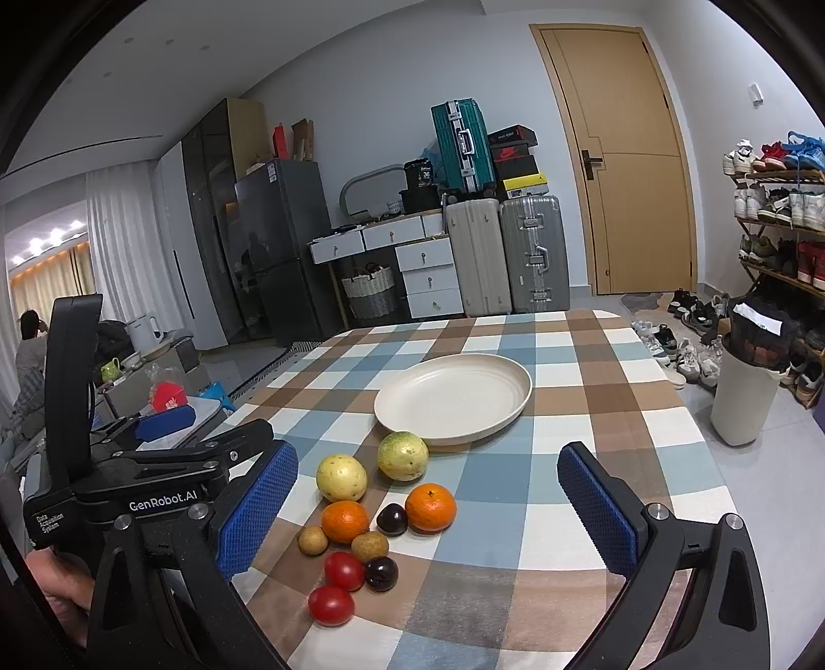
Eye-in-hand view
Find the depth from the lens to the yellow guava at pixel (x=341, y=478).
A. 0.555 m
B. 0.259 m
B
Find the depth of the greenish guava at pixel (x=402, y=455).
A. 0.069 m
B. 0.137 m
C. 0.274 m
C
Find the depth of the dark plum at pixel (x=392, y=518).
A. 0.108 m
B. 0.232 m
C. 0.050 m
B
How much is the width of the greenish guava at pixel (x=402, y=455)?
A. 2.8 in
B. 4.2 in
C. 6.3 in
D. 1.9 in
D
